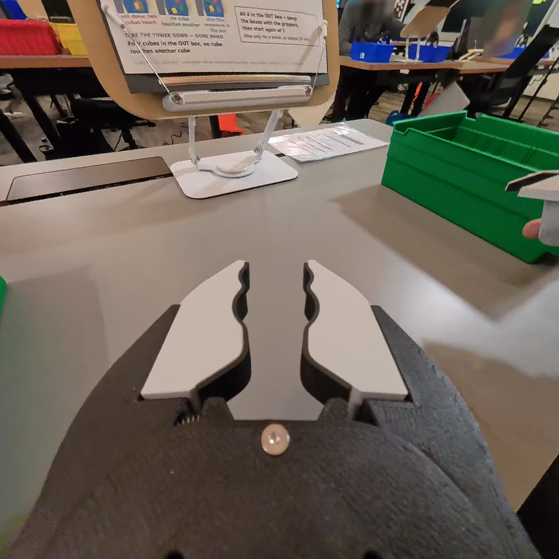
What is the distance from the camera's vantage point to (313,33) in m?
0.336

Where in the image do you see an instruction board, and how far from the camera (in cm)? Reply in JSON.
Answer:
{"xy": [217, 39], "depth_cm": 28.9}

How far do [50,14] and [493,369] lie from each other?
2.744 meters

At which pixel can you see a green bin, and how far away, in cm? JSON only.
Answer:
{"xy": [472, 178], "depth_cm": 32.6}

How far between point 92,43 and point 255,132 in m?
3.083

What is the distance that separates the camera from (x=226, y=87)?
311mm

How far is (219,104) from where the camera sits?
1.025 feet

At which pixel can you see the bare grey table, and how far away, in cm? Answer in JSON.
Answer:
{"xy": [272, 230], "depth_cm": 34.8}

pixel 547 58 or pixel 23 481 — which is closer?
pixel 23 481

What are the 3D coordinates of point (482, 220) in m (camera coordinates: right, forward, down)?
(0.291, 0.336, -0.085)

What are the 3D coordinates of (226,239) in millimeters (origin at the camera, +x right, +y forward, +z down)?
(-75, 329, -56)

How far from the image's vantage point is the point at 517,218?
0.301 metres

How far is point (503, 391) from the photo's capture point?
0.201 metres

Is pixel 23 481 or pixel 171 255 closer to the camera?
pixel 23 481

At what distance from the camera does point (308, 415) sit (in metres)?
0.183

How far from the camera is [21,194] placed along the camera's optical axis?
390 mm

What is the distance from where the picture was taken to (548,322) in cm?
25.0

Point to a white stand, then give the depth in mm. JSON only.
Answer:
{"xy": [233, 175], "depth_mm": 449}

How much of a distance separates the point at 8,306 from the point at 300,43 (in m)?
0.483

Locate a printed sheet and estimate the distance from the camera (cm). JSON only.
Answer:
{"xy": [326, 142], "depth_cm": 62.0}

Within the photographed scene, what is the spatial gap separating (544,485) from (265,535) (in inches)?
10.12

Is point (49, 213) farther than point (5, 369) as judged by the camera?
Yes
